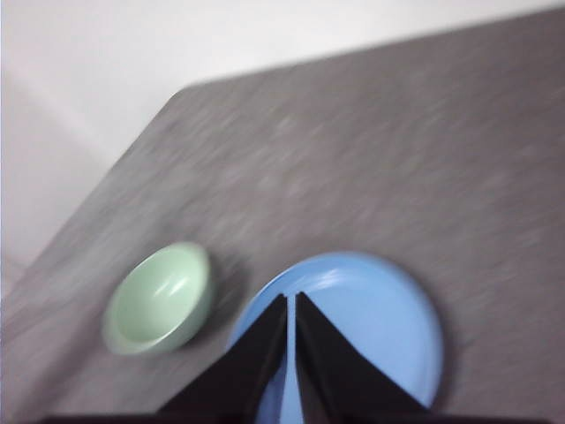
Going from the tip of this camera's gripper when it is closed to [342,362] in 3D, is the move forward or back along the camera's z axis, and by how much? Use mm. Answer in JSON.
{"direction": "back", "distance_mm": 42}

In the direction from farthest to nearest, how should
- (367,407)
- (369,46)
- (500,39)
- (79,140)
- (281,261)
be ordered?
(79,140) > (369,46) > (500,39) > (281,261) > (367,407)

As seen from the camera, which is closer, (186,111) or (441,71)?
(441,71)

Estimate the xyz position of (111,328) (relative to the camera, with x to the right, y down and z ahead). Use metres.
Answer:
(-0.205, 0.136, 0.462)

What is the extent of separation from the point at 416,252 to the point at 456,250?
3.8cm

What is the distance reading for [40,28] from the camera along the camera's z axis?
94.7 cm

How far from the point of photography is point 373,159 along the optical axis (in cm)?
51.8

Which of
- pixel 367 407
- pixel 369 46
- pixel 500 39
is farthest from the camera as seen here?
pixel 369 46

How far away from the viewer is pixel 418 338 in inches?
13.41

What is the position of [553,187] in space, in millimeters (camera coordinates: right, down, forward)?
(251, -22, 381)

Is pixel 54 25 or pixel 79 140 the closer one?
pixel 54 25

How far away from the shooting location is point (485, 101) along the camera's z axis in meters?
0.50

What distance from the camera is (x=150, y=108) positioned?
1.06 m

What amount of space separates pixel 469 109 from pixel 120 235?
1.868ft

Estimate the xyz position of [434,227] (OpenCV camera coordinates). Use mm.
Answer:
(150, 17, 412)

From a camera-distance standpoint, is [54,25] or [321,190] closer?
[321,190]

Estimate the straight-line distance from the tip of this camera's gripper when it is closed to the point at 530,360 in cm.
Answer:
26.6

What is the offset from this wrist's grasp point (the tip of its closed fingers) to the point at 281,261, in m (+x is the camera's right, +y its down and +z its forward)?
(-0.011, 0.031, 0.355)

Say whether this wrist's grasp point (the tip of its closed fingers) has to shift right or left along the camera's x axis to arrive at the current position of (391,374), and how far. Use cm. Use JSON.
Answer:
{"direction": "right", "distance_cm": 8.5}

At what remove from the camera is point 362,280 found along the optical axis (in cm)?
39.9

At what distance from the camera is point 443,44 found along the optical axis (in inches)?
24.22

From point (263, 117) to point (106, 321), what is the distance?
0.42m

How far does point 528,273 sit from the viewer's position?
13.44 inches

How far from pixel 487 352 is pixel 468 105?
31.4 centimetres

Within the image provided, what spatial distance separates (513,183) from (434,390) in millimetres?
220

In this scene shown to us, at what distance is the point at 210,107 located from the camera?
2.814 feet

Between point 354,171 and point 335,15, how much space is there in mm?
340
